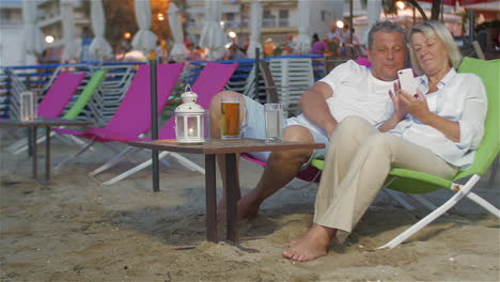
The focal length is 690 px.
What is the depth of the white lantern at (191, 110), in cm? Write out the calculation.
Endpoints: (188, 83), (188, 143)
Physical size ≈ 25.7 cm
Size in the image = 143 - 83 = 60 px
Depth = focal length · physical size / size in the image = 690 · 25.7 / 60 = 295.6 cm
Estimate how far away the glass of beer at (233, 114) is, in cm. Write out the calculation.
Endpoints: (231, 94), (231, 138)
Physical size ≈ 19.5 cm
Size in the image = 138 - 94 = 44 px
Depth = focal length · physical size / size in the image = 690 · 19.5 / 44 = 305.8 cm
